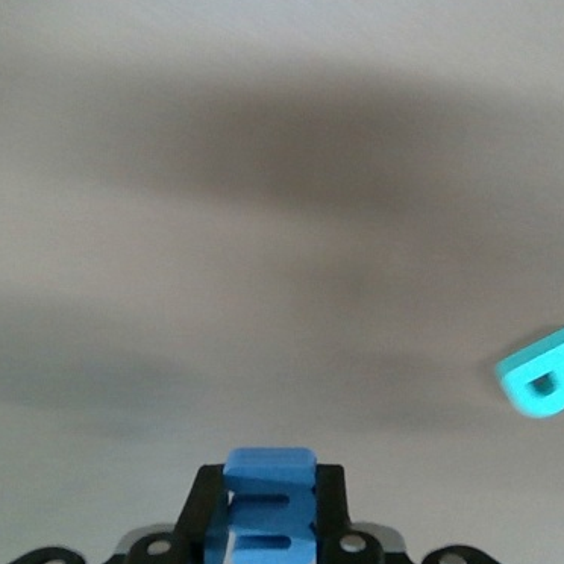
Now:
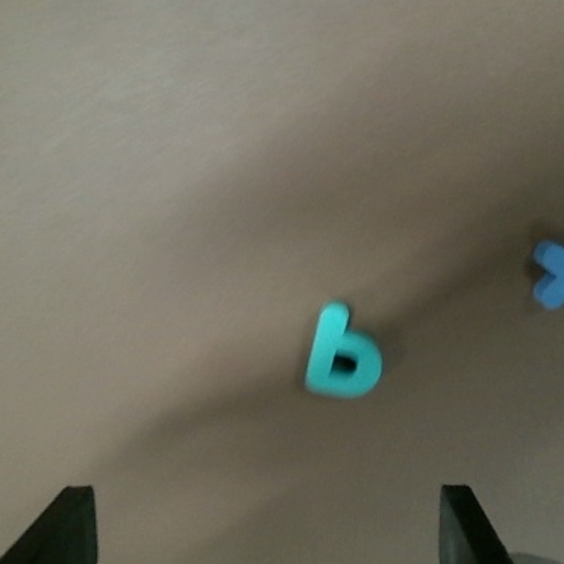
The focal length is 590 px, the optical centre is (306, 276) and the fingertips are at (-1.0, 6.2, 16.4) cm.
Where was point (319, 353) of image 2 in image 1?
[536, 365]
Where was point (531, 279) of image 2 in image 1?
out of view
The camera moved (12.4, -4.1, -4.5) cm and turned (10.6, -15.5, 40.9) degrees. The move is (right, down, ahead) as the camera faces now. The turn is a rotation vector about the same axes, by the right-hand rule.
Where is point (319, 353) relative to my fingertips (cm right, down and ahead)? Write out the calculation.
In image 1: (536, 365)
Lens distortion: small
Without the rotation = (536, 365) rotated by (-10.6, 15.5, -40.9) degrees = (785, 225)
Shift in x = 785 - 319 = 466 px
Pixels from centre = 785 - 306 = 479 px
Depth = (focal length · move right - pixels from centre · move ahead) / shift = (590 · 12.4 - 479 · (-4.5)) / 466 = (7316 - (-2155.5)) / 466 = 9471.5 / 466 = 20.3 cm
Right of the camera = (x - centre x) · depth / focal length = (319 - 306) · 20.3 / 590 = 0.4 cm
Down from the camera = (y - centre y) · depth / focal length = (353 - 276) · 20.3 / 590 = 2.6 cm
From the fingertips = (right, down, depth) - fingertips = (0.4, 2.6, 20.3) - (-1.0, 6.2, 16.4) = (1.4, -3.6, 3.9) cm
Between the fingers? no
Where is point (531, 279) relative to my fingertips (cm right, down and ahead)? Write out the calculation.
In image 1: out of view, so can't triangulate
Estimated depth ≈ 20.6 cm
Right of the camera = (x - centre x) · depth / focal length = (531 - 306) · 20.6 / 590 = 7.9 cm
Down from the camera = (y - centre y) · depth / focal length = (279 - 276) · 20.6 / 590 = 0.1 cm
From the fingertips = (right, down, depth) - fingertips = (7.9, 0.1, 20.6) - (-1.0, 6.2, 16.4) = (8.9, -6.1, 4.2) cm
Between the fingers? no
